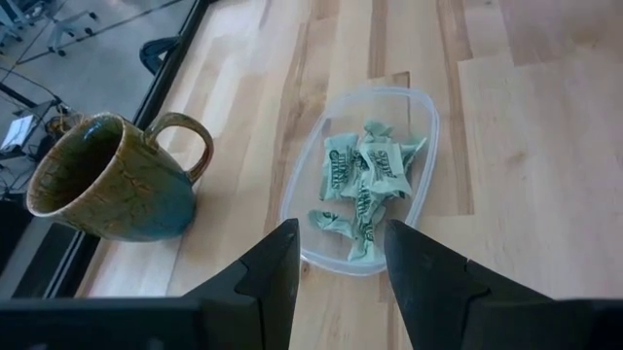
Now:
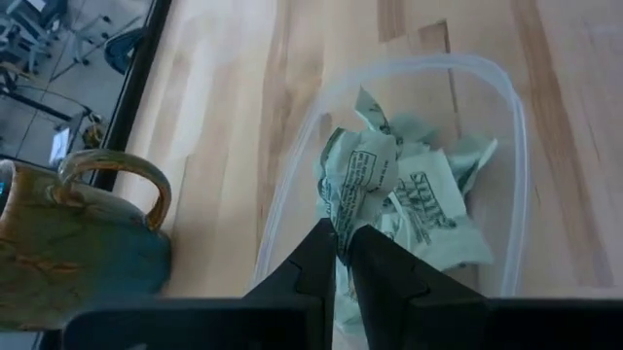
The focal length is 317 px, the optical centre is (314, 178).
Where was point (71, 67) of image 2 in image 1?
[44, 55]
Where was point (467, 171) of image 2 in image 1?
[409, 153]
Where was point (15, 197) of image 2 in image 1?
[126, 134]
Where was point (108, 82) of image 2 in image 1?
[84, 76]
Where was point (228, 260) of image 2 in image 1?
[246, 208]
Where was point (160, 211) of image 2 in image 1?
[200, 168]
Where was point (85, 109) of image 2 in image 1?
[54, 98]
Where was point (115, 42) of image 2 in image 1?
[152, 44]
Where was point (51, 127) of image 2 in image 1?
[10, 111]
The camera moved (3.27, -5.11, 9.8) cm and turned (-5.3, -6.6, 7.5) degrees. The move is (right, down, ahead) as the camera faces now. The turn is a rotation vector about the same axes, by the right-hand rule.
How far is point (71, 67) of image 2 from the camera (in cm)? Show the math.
Same point in image 1: (44, 55)
Lens distortion: small
With the camera's turn undone = (44, 55) rotated by (5.3, 6.6, -7.5) degrees = (80, 65)
Parallax in x = 80 − 71 = 9 px, too small to triangulate
Estimated depth ≈ 374.9 cm
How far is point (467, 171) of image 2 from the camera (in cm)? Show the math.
Same point in image 1: (409, 153)
Lens distortion: small
With the camera's turn undone = (409, 153) rotated by (5.3, 6.6, -7.5) degrees = (446, 106)
Parallax in y = 106 − 171 = -65 px
Pixels from centre = 106 − 178 = -72 px
Depth = (focal length × move down − pixels from centre × move ahead) / parallax = (317 × (-5.11) − (-72) × 9.8) / (-65) = (-1619.87 − (-705.6)) / (-65) = -914.27 / (-65) = 14.1 cm
